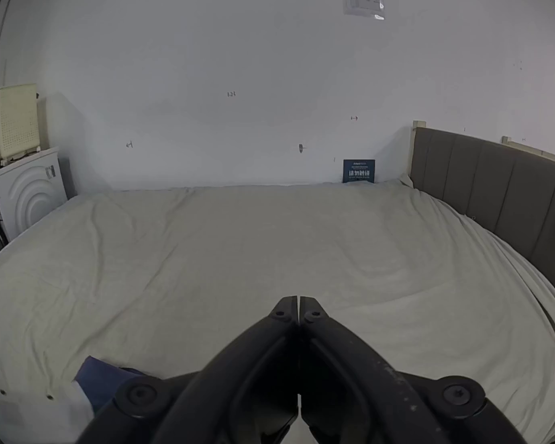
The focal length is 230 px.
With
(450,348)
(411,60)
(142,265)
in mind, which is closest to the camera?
(450,348)

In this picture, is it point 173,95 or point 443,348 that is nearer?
point 443,348

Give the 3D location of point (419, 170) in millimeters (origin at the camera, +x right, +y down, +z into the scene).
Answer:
(669, -237, 919)

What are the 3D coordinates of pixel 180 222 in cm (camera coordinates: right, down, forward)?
(-33.8, 0.6, 75.7)

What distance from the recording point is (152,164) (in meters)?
1.14

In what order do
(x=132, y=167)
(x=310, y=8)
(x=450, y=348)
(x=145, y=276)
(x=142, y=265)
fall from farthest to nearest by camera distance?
(x=132, y=167) → (x=310, y=8) → (x=142, y=265) → (x=145, y=276) → (x=450, y=348)

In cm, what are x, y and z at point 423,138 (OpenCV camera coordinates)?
(67.6, -38.1, 86.7)

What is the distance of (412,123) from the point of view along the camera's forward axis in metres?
0.99

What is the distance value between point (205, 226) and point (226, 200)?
22.9 cm

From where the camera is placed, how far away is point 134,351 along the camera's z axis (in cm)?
32.2

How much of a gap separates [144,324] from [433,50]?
1623 millimetres

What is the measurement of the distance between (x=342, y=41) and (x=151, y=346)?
51.66 inches

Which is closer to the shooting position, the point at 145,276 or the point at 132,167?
the point at 145,276

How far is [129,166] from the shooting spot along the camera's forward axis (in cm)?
114.5

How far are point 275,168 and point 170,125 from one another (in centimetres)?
61.0

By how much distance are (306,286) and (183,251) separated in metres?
0.35

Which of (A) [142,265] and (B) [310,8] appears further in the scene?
(B) [310,8]

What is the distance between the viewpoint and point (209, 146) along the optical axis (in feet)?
3.58

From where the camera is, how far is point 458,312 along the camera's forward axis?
32.8 cm

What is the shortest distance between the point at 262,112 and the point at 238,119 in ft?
0.41

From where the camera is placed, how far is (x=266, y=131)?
3.461ft

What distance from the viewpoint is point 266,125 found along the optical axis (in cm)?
104.4

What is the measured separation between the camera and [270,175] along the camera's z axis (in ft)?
3.78
